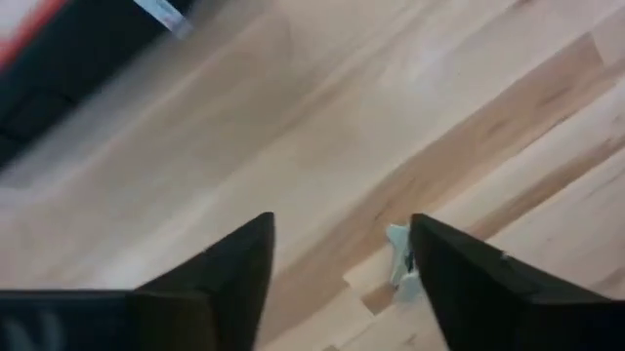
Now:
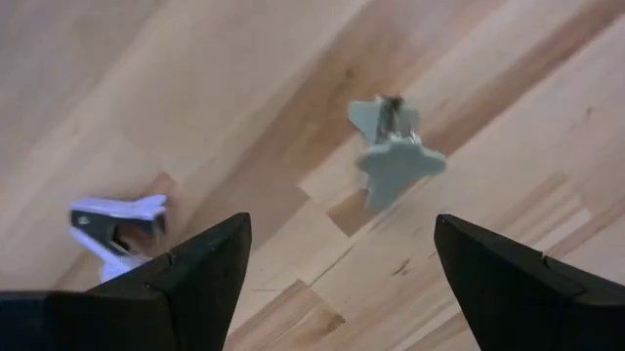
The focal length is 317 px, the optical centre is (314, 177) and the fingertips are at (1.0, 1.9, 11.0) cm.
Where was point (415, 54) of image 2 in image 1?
[436, 194]
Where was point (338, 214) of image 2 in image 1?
[368, 300]
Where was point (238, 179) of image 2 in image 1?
[301, 269]
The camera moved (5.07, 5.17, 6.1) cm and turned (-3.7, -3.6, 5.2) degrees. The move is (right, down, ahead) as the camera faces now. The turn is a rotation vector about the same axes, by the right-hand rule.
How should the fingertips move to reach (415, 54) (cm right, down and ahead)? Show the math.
Same point in image 1: (436, 194)
Lens distortion: small
Corrected for the turn = (436, 194) rotated by (3.7, 3.6, -5.2) degrees = (460, 161)
Disparity in y = 161 - 54 = 107 px
Pixels from centre = 161 - 177 = -16 px
Depth = (focal length * move down - pixels from centre * move ahead) / disparity = (317 * 5.17 - (-16) * 6.1) / 107 = (1638.89 - (-97.6)) / 107 = 1736.49 / 107 = 16.2 cm
Right of the camera = (x - centre x) * depth / focal length = (415 - 314) * 16.2 / 317 = 5.2 cm
Down from the camera = (y - centre y) * depth / focal length = (54 - 177) * 16.2 / 317 = -6.3 cm
Offset = (right, down, depth) - fingertips = (5.2, -6.3, 16.2) - (1.0, 1.9, 11.0) = (4.2, -8.2, 5.2) cm
Between the fingers? no
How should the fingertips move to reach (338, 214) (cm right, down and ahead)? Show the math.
Same point in image 1: (368, 300)
Lens distortion: small
Corrected for the turn = (368, 300) rotated by (3.7, 3.6, -5.2) degrees = (397, 272)
Disparity in x = 397 - 338 = 59 px
Pixels from centre = 397 - 314 = 83 px
Depth = (focal length * move right - pixels from centre * move ahead) / disparity = (317 * 5.07 - 83 * 6.1) / 59 = (1607.19 - 506.3) / 59 = 1100.89 / 59 = 18.7 cm
Right of the camera = (x - centre x) * depth / focal length = (338 - 314) * 18.7 / 317 = 1.4 cm
Down from the camera = (y - centre y) * depth / focal length = (214 - 177) * 18.7 / 317 = 2.2 cm
Offset = (right, down, depth) - fingertips = (1.4, 2.2, 18.7) - (1.0, 1.9, 11.0) = (0.4, 0.3, 7.7) cm
Between the fingers? no
